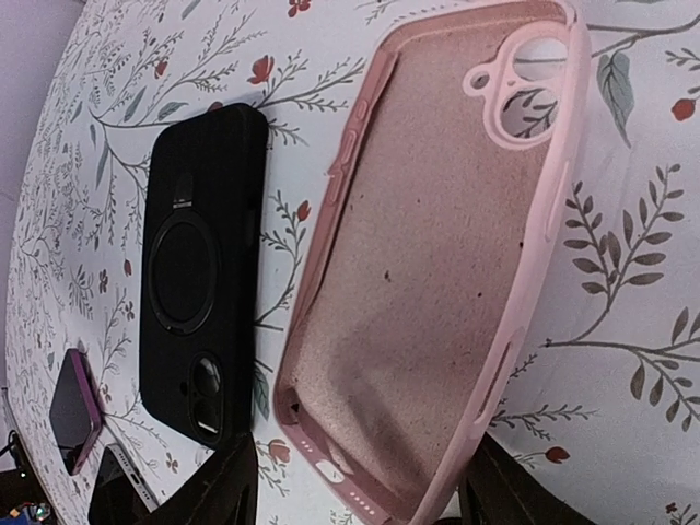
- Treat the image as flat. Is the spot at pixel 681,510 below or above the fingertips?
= below
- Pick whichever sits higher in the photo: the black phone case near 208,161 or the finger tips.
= the black phone case near 208,161
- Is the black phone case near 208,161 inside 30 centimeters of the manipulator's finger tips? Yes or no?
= yes
